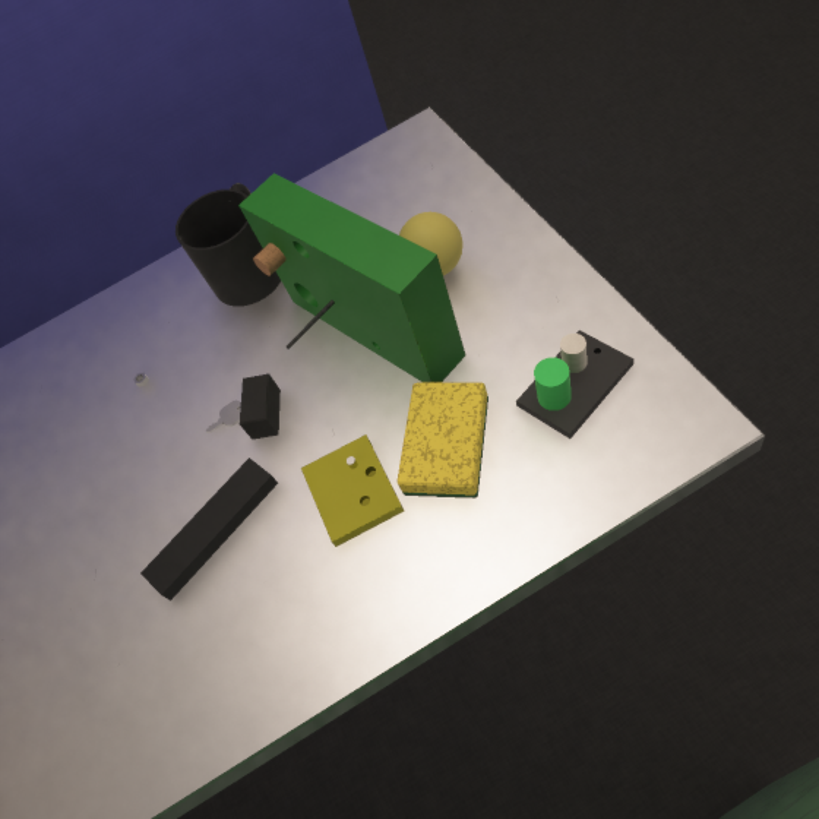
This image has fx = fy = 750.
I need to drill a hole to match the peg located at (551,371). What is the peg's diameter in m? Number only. 0.03
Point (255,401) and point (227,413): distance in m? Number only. 0.05
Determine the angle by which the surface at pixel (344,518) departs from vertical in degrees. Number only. 90
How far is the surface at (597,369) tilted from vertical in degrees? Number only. 90
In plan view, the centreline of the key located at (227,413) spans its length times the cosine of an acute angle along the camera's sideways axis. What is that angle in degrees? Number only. 34
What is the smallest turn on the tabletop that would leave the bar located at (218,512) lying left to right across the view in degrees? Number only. 49
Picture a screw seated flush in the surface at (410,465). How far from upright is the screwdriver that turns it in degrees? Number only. 0
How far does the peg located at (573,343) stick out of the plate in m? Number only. 0.03
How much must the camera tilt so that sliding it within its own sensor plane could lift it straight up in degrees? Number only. 56
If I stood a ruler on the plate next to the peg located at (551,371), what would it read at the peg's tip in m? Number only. 0.04
